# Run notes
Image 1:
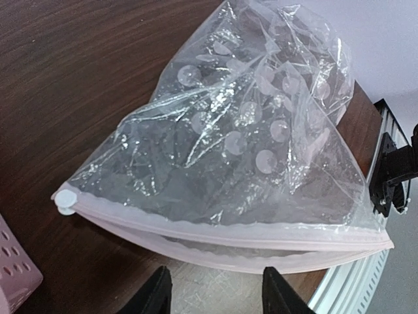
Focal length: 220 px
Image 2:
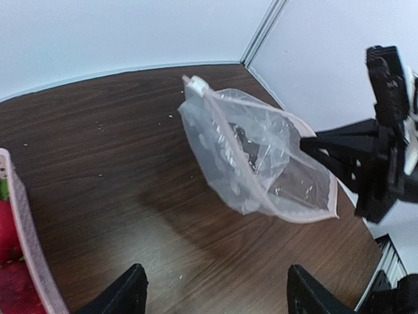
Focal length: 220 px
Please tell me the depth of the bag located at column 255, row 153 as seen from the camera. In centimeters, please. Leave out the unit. 21.3
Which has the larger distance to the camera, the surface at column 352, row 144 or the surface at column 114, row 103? surface at column 114, row 103
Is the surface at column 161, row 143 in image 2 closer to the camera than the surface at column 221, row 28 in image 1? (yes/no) No.
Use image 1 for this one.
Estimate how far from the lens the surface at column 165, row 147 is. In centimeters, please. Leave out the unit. 19.5
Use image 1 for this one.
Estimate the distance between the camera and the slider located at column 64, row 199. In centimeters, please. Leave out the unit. 11.9
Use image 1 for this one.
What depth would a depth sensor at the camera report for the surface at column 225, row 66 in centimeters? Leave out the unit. 24.7
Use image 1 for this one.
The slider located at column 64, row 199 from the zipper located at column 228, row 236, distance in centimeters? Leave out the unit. 10.7
